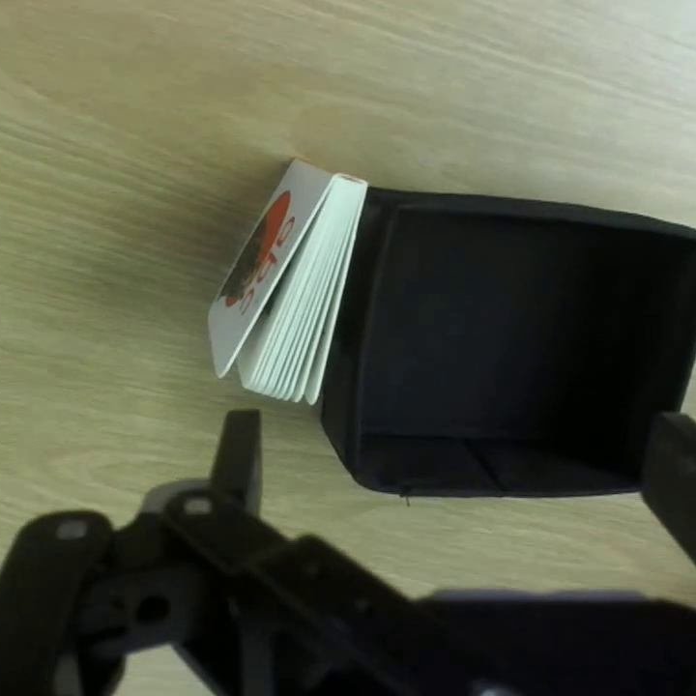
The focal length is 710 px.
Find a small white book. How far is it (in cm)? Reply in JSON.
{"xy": [275, 303], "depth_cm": 27.5}
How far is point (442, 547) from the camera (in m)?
0.44
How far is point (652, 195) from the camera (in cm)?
38.9
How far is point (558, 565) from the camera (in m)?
0.46
